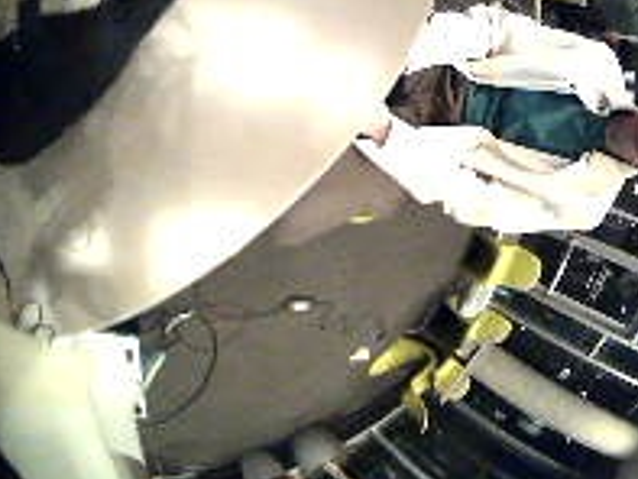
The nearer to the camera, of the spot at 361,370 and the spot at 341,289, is the spot at 341,289.
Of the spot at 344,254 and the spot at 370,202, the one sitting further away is the spot at 344,254.
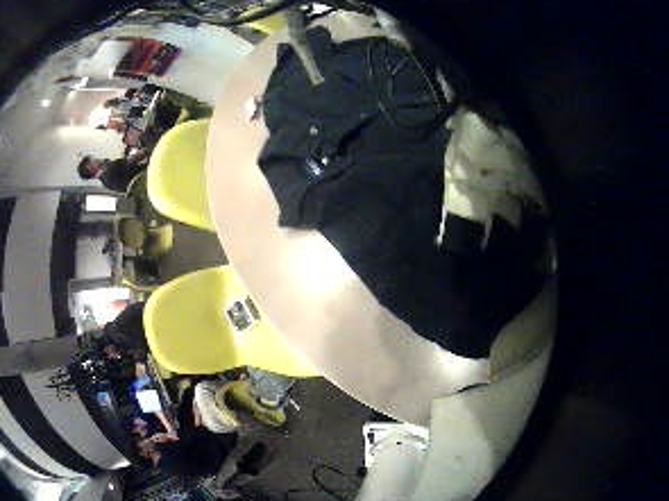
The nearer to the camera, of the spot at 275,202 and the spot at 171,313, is the spot at 275,202.
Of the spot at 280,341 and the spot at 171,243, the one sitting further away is the spot at 171,243.
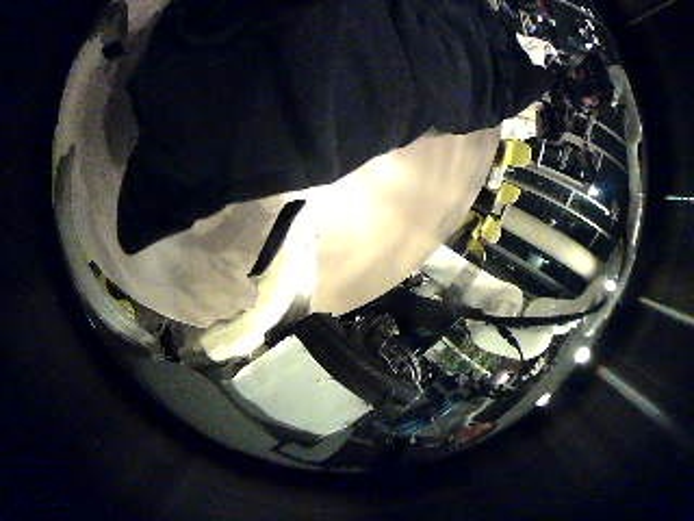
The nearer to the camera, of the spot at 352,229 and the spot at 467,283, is the spot at 352,229.
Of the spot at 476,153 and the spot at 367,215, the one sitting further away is the spot at 476,153.
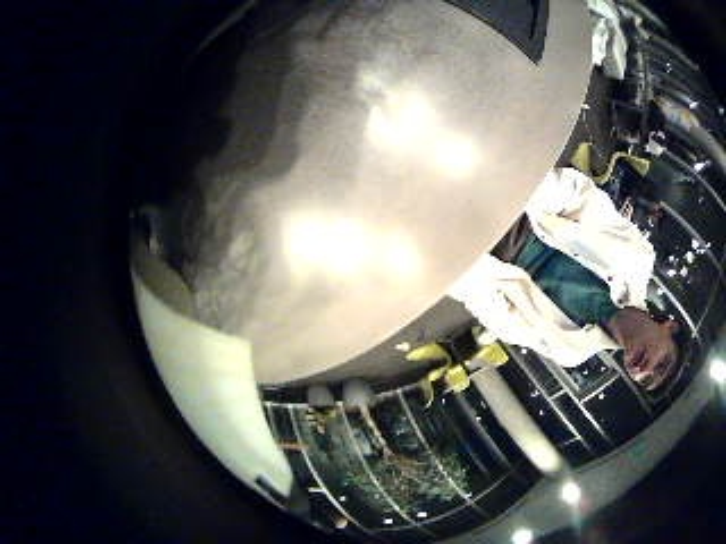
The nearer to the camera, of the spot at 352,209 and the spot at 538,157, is the spot at 352,209.
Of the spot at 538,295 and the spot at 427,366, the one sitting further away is the spot at 427,366.
